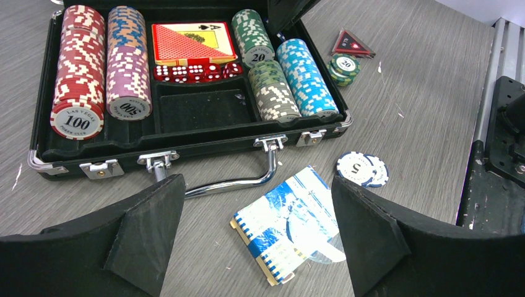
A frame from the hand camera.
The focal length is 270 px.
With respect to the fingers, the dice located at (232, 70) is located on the left.
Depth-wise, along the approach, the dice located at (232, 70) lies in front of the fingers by 7.2 inches.
